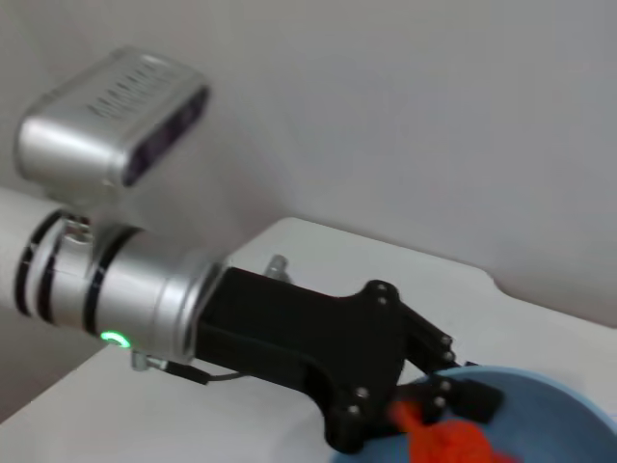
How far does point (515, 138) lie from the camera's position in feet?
1.553

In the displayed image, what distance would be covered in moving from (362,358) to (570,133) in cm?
25.9

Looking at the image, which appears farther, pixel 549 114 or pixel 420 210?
pixel 420 210

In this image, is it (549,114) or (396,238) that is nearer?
(549,114)

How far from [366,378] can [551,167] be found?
0.908ft

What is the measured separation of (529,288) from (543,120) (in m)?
0.194

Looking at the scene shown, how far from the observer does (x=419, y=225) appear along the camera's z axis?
641 mm

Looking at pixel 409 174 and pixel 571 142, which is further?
pixel 409 174

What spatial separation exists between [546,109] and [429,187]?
0.572ft

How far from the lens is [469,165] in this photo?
534 millimetres

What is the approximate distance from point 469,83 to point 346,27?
130 millimetres

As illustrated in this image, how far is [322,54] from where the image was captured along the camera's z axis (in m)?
0.578

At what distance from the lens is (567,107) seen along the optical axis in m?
0.420

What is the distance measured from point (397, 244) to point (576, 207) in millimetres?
246

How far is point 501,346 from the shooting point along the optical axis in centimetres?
50.0

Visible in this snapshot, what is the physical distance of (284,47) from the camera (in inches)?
24.10

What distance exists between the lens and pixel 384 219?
683 mm

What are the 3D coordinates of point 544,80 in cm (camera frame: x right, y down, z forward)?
(16.3, -10.8, 41.9)

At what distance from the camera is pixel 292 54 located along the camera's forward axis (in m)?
0.610

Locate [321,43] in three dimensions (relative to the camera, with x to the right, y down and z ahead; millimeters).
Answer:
(6, -183, 568)

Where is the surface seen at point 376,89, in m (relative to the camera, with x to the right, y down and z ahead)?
(0.058, -0.136, 0.555)
